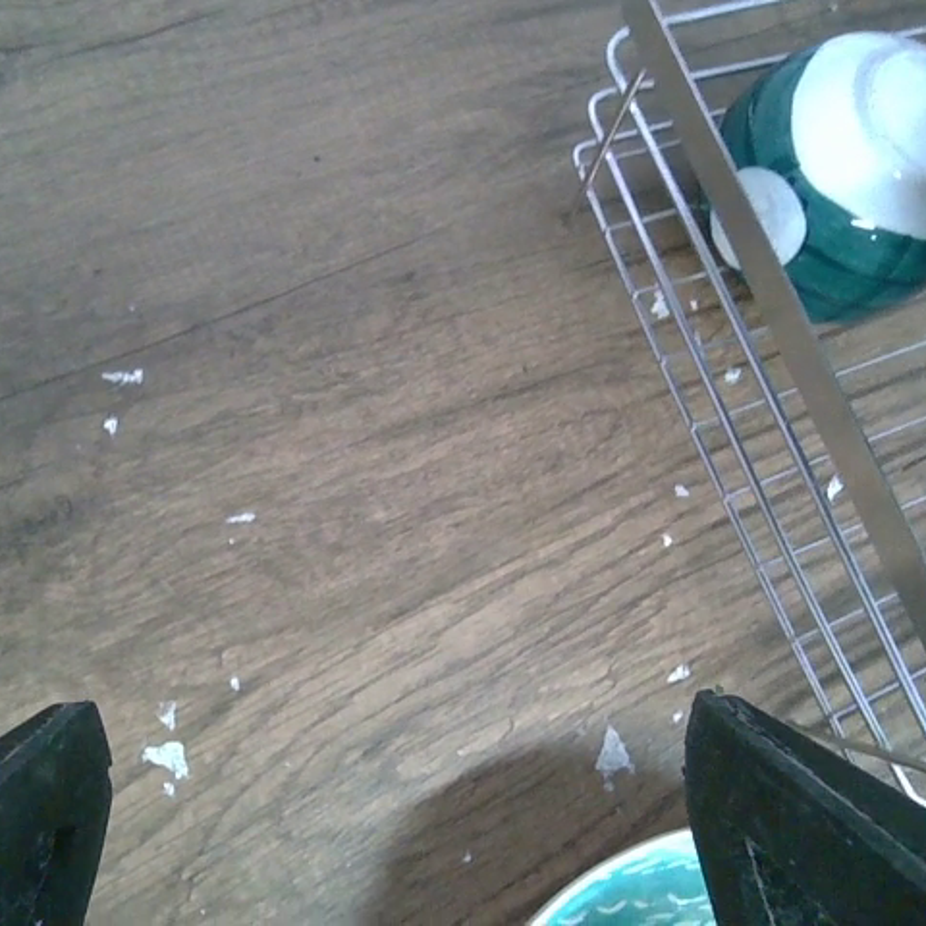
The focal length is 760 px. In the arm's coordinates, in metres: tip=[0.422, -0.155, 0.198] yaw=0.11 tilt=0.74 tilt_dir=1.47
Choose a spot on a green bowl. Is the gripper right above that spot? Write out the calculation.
Green bowl: at (651, 882)
Going straight down, the gripper lands at: (302, 710)
Gap right in the image ~ 0.107 m
Gap up in the image ~ -0.053 m
Image right, in the arm's axes = (cos(yaw), sin(yaw)) = (cos(0.11), sin(0.11)) = (0.994, 0.110)
Image up, in the arm's axes = (-sin(yaw), cos(yaw)) = (-0.110, 0.994)
Move = gap right * image right + gap up * image up = 0.107 * (0.994, 0.110) + (-0.053) * (-0.110, 0.994) = (0.112, -0.041) m
Goal = tip + move = (0.422, -0.155) + (0.112, -0.041) = (0.534, -0.196) m
Length of the move = sqrt(0.112**2 + (-0.041)**2) = 0.119 m
Lined up (within 0.02 m)? 0.119 >= 0.02, so no
